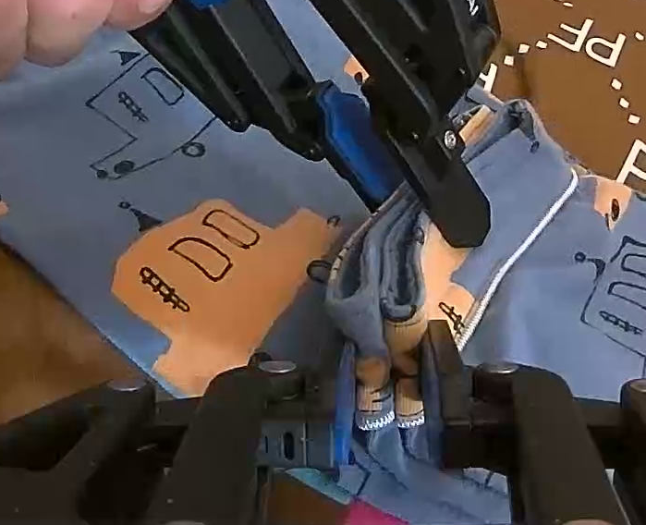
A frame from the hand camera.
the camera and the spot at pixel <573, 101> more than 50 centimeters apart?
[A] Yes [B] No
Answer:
B
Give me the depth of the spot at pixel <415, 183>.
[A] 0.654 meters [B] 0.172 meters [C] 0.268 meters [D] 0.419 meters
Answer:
B
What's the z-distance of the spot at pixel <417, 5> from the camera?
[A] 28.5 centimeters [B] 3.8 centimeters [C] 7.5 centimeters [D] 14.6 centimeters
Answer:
D
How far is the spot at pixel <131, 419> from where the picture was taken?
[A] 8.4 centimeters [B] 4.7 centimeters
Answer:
A
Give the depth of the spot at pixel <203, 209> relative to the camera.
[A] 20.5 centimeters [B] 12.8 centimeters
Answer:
A
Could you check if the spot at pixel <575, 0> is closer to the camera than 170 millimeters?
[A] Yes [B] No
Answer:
B
